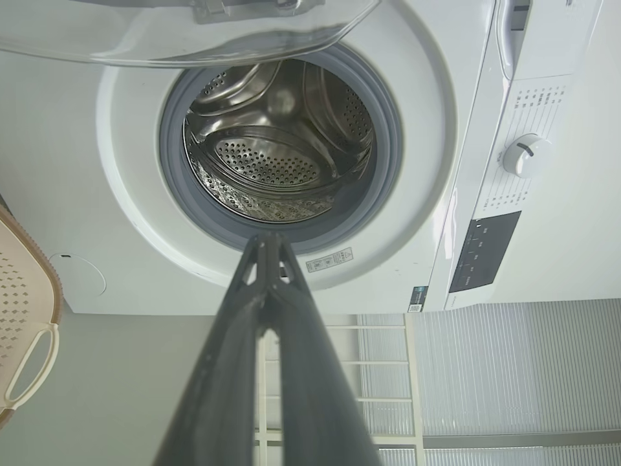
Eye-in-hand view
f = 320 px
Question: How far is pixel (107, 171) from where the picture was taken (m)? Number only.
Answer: 0.43

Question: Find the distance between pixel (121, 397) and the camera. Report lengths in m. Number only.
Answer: 0.82

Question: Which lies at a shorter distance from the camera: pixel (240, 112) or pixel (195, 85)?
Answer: pixel (195, 85)

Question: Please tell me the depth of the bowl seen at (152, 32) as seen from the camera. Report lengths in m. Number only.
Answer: 0.35

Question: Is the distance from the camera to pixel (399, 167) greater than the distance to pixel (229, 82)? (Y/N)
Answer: N

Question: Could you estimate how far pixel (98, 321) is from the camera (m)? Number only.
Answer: 0.74

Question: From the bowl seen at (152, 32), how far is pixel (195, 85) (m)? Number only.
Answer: 0.07

